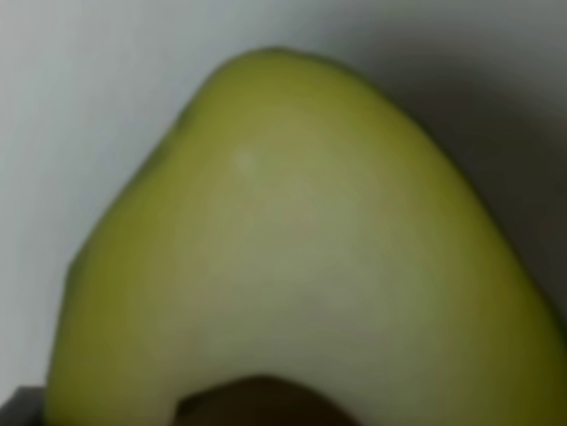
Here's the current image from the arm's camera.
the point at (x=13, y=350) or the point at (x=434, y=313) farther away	The point at (x=13, y=350)
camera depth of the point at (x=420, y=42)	11.4 cm
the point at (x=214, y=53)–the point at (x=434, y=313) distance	4.8 cm
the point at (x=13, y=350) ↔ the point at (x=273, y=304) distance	5.9 cm
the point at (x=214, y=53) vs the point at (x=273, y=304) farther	The point at (x=214, y=53)
